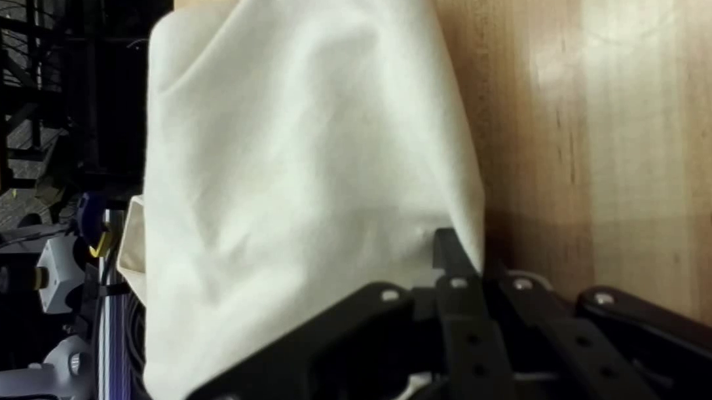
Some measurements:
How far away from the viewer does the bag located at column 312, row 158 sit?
Around 17.6 centimetres
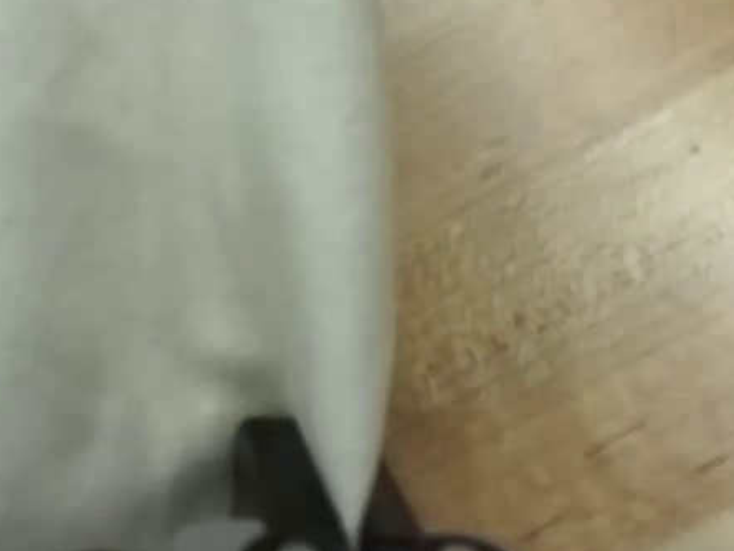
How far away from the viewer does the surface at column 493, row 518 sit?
Around 17.9 centimetres
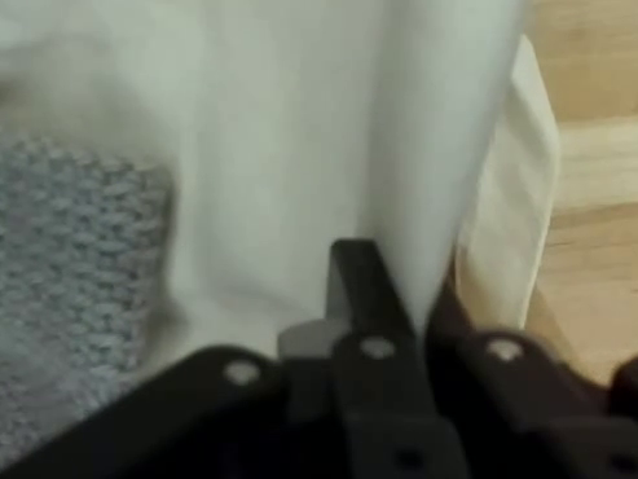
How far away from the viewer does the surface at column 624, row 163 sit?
Around 28.3 centimetres
